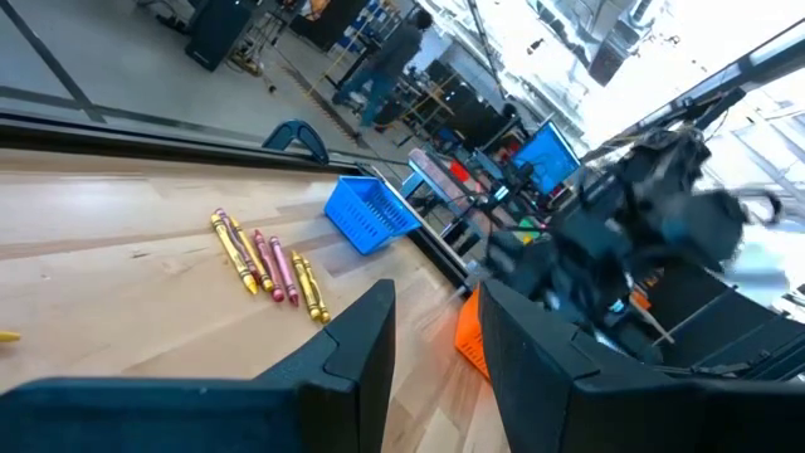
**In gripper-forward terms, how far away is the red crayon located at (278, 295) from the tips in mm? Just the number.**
229

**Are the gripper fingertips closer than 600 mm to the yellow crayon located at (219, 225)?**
Yes.

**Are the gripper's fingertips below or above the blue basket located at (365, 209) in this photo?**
Below.

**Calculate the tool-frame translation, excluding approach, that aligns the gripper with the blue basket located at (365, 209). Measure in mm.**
65 to the left; 105 down

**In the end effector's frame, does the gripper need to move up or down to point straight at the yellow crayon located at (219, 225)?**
down

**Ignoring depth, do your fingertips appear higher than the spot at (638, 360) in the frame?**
Yes.

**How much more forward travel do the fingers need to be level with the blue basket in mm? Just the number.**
428

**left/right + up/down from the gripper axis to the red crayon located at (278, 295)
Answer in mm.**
126 to the left; 125 down

